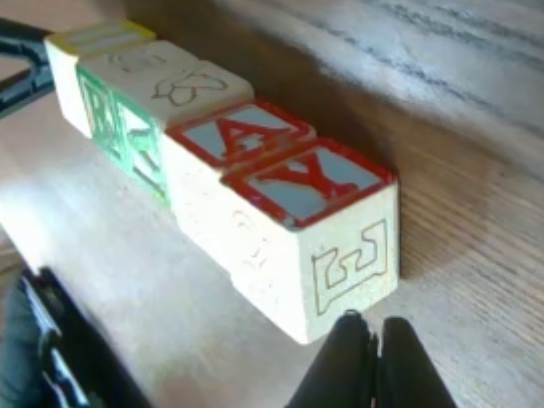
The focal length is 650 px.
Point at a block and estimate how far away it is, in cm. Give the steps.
Position in the image: (316, 197)
Opposite edges: (239, 247), (399, 233)
Apparent size = sqrt((399 - 239)**2 + (247 - 233)**2) = 161 px
Actual size ~ 3.7 cm
Distance from the camera = focal length * actual size / apparent size = 650 * 3.7 / 161 = 14.9 cm
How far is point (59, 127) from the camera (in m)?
0.39
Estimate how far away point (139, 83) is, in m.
0.19
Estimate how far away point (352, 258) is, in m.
0.15
